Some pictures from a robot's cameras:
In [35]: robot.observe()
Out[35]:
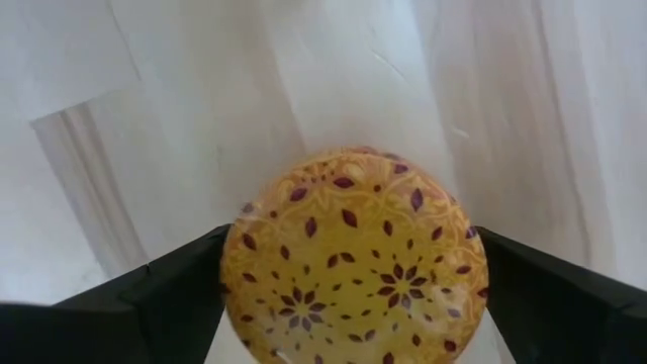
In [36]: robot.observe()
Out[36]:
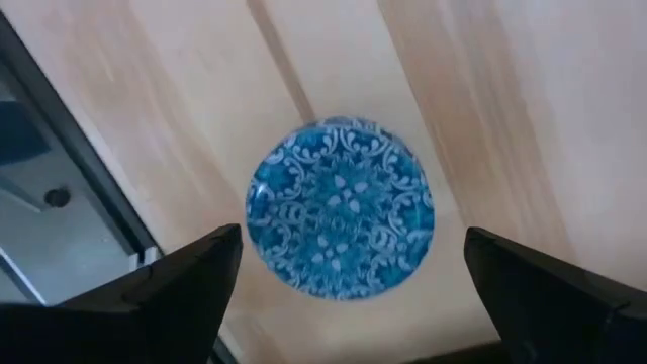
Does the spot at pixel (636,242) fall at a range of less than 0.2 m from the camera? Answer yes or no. yes
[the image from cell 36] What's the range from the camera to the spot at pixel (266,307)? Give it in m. about 0.181 m
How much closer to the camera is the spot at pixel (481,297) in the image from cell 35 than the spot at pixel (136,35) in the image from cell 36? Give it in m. 0.063 m
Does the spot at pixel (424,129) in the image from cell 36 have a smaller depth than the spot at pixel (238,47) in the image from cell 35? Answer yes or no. no
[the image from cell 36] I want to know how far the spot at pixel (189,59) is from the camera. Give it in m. about 0.139 m
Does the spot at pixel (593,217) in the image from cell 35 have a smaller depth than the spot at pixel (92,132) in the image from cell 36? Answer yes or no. yes
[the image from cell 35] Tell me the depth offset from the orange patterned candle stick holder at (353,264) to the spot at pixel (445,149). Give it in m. about 0.032 m
